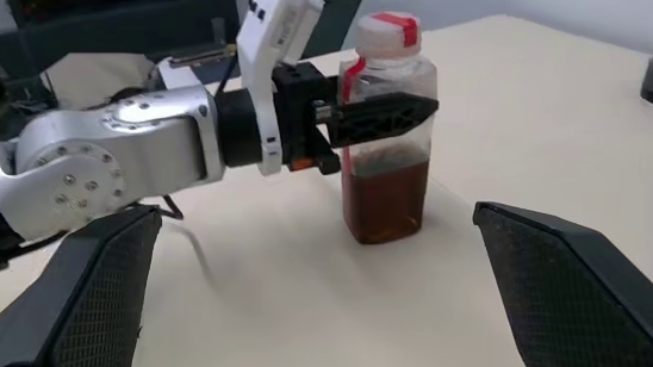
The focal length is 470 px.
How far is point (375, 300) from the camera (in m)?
0.305
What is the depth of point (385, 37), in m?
0.287
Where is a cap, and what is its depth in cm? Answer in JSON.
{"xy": [387, 35], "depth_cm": 28.6}
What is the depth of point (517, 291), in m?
0.086
